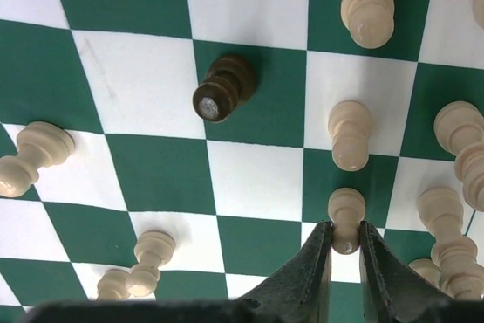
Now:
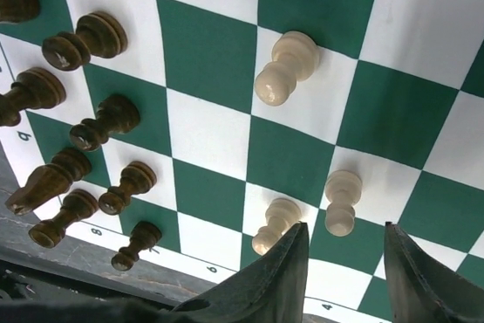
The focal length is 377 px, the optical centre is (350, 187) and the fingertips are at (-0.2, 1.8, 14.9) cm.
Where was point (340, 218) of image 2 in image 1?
[137, 280]
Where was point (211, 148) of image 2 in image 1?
[21, 239]
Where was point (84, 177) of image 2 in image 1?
out of view
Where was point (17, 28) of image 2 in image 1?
out of view
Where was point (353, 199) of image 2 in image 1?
[161, 256]
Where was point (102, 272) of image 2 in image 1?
out of view
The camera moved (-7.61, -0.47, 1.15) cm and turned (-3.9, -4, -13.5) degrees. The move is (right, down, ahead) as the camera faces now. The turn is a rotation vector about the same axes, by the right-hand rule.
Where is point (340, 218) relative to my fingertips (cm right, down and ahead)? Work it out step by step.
Match in image 1: (137, 280)
Lens distortion: small
Without the rotation = (137, 280) rotated by (3.9, 4, 13.5) degrees = (160, 204)
Disparity in x = 160 - 340 = -180 px
Pixels from centre = 160 - 350 = -190 px
Depth = (focal length · move right - pixels from centre · move ahead) / disparity = (377 · (-7.61) - (-190) · 1.15) / (-180) = (-2868.97 - (-218.5)) / (-180) = -2650.47 / (-180) = 14.7 cm
Right of the camera = (x - centre x) · depth / focal length = (340 - 350) · 14.7 / 377 = -0.4 cm
Down from the camera = (y - centre y) · depth / focal length = (218 - 187) · 14.7 / 377 = 1.2 cm
From the fingertips = (right, down, depth) - fingertips = (-0.4, 1.2, 14.7) - (-0.2, 1.8, 14.9) = (-0.2, -0.6, -0.2) cm
Between the fingers? yes
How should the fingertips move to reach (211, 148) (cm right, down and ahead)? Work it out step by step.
Match in image 1: (21, 239)
Lens distortion: small
Without the rotation = (21, 239) rotated by (3.9, 4, 13.5) degrees = (65, 140)
Disparity in x = 65 - 211 = -146 px
Pixels from centre = 65 - 350 = -285 px
Depth = (focal length · move right - pixels from centre · move ahead) / disparity = (377 · (-7.61) - (-285) · 1.15) / (-146) = (-2868.97 - (-327.75)) / (-146) = -2541.22 / (-146) = 17.4 cm
Right of the camera = (x - centre x) · depth / focal length = (211 - 350) · 17.4 / 377 = -6.4 cm
Down from the camera = (y - centre y) · depth / focal length = (148 - 187) · 17.4 / 377 = -1.8 cm
From the fingertips = (right, down, depth) - fingertips = (-6.4, -1.8, 17.4) - (-0.2, 1.8, 14.9) = (-6.2, -3.6, 2.5) cm
Between the fingers? no
